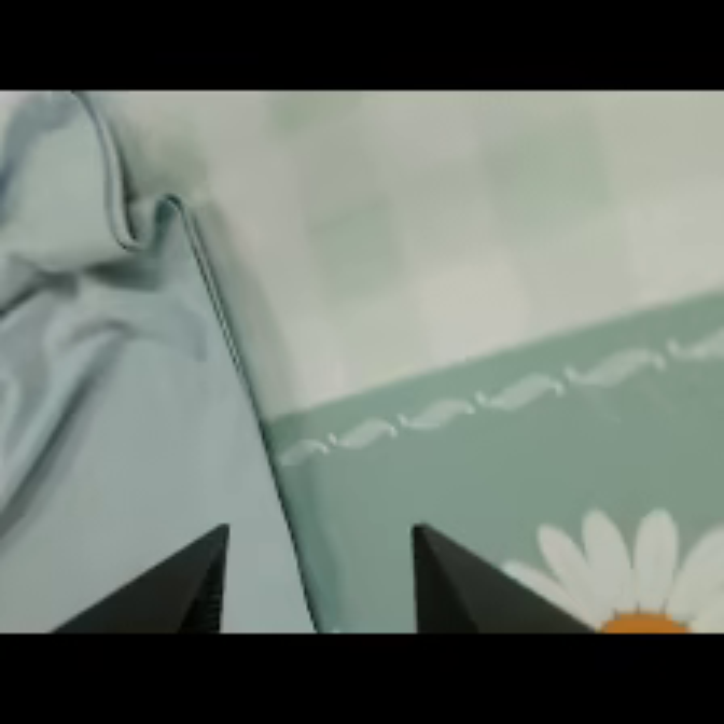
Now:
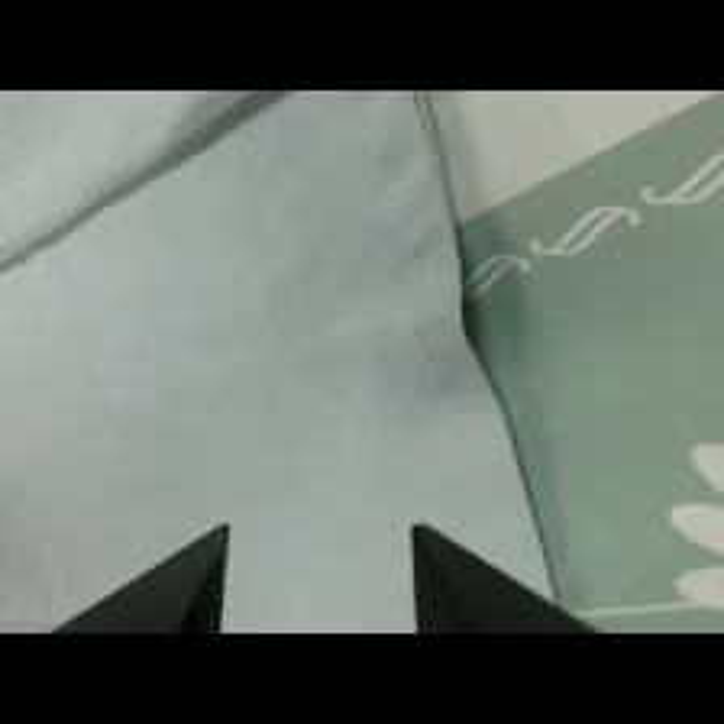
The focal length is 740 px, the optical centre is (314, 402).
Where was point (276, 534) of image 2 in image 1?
hidden
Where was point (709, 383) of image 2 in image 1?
[527, 519]
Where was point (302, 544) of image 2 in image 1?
hidden
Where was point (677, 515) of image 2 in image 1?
hidden
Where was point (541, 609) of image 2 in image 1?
on the gripper
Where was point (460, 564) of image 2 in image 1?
on the gripper
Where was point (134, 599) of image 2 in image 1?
on the gripper
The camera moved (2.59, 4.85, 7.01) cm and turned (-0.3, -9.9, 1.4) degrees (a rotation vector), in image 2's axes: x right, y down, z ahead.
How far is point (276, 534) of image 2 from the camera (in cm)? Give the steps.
Same point in image 1: hidden, so can't triangulate
Depth ≈ 33.2 cm
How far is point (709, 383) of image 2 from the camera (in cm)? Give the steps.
Same point in image 1: (527, 519)
Lens distortion: small
Without the rotation = (527, 519) rotated by (0.3, 9.9, -1.4) degrees = (677, 516)
Shift in y = 516 − 383 = 133 px
Pixels from centre = 516 − 402 = 114 px
Depth = (focal length × move down − pixels from centre × move ahead) ÷ shift = (740 × 4.85 − 114 × 7.01) ÷ 133 = (3589 − 799.14) ÷ 133 = 2789.86 ÷ 133 = 21.0 cm
